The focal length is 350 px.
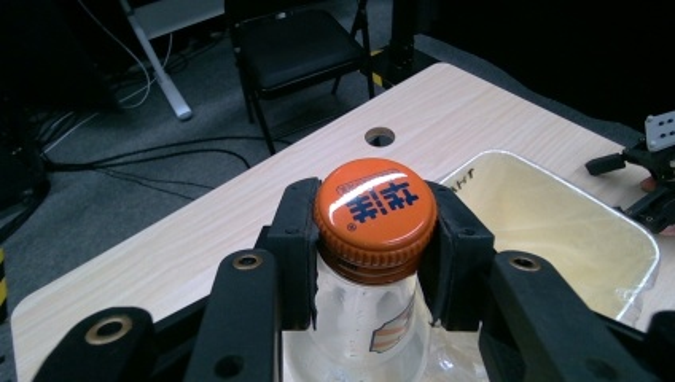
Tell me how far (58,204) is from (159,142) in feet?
1.543

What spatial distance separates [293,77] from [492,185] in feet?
2.922

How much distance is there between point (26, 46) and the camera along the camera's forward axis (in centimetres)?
140.5

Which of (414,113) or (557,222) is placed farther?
(414,113)

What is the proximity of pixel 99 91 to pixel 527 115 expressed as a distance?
1.690 m

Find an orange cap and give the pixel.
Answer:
(374, 210)

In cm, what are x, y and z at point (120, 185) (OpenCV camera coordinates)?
(-91.9, -2.5, 145.2)

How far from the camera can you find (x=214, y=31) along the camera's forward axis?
223.9 cm

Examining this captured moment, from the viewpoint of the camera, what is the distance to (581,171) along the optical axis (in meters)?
0.493

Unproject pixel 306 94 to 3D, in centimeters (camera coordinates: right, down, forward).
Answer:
(-15.5, -48.1, 172.2)

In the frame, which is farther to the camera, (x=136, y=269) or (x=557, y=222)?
(x=136, y=269)

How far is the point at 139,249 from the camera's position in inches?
18.42

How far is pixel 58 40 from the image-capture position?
1.322 metres

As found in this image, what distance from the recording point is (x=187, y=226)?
485 mm

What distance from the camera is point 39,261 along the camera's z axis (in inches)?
49.08

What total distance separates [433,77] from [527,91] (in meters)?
1.060

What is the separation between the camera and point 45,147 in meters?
1.653
